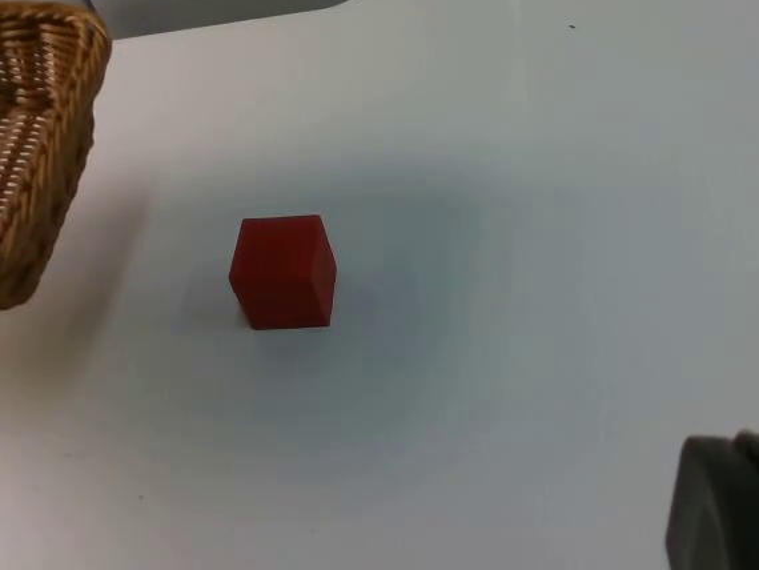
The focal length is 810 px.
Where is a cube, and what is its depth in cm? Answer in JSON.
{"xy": [282, 272], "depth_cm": 46.4}
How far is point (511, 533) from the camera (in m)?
0.40
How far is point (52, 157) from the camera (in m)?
0.41
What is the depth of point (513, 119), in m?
0.61
